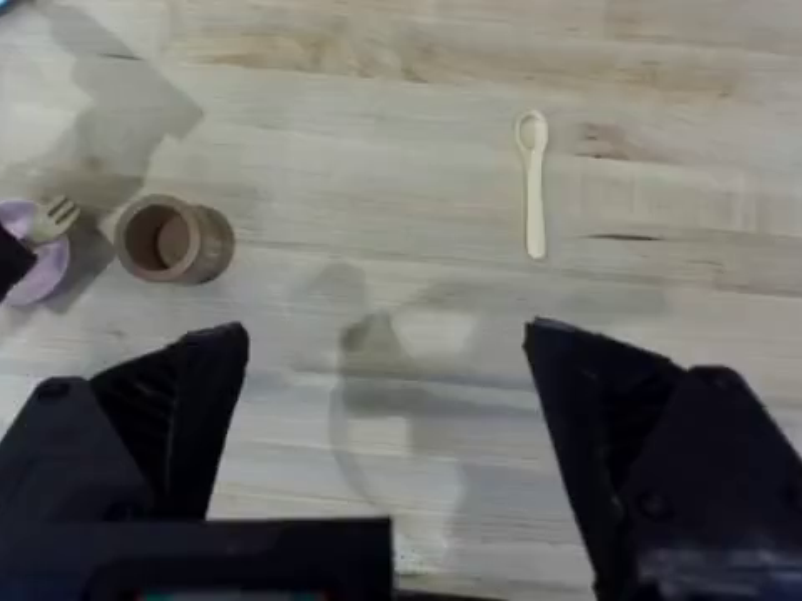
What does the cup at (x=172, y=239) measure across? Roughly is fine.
0.06 m.
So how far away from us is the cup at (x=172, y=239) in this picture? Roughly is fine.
0.44 m.
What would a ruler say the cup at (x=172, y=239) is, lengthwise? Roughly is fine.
0.08 m.
